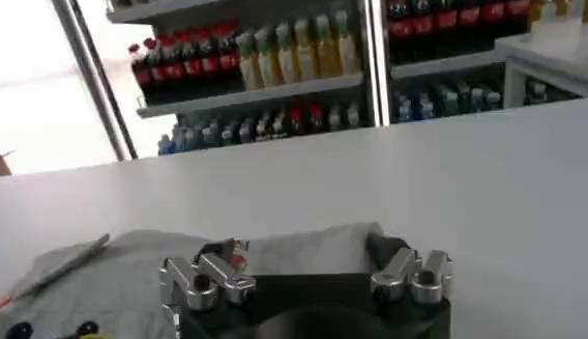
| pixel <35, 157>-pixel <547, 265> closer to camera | pixel <547, 265> |
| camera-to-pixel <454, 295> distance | 21cm |
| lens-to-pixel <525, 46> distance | 83cm |
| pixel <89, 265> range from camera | 31cm |
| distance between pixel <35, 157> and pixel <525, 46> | 284cm |
